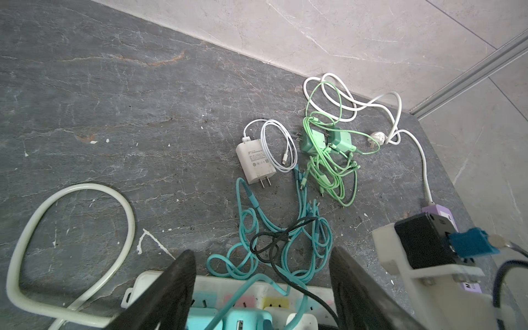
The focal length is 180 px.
What lateral correction lines the TCP up with the plug near [257, 166], in mm? Tell me briefly.

Something like 7 millimetres left.

How much more must the gripper move forward for its fingers to be level with the plug near [257, 166], in mm? Tell me briefly.

186 millimetres ahead.

